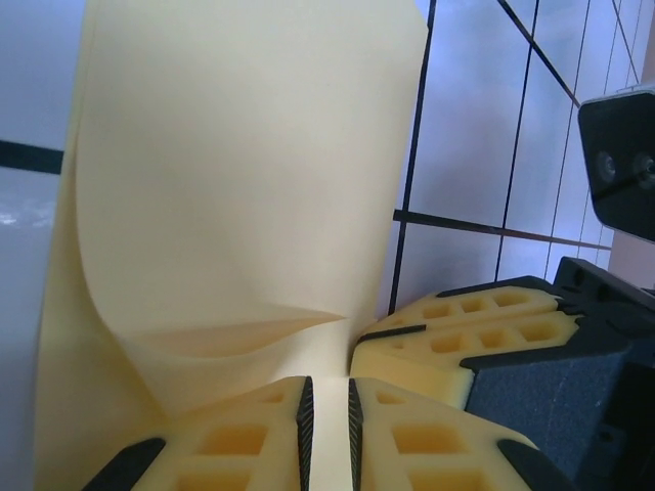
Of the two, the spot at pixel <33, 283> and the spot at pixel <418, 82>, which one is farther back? spot at pixel <418, 82>
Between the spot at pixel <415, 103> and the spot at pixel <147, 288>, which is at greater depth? spot at pixel <415, 103>
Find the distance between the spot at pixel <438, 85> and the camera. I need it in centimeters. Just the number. 14.7
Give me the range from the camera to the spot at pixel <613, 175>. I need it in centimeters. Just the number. 12.5
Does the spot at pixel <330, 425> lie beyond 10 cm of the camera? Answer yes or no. Yes
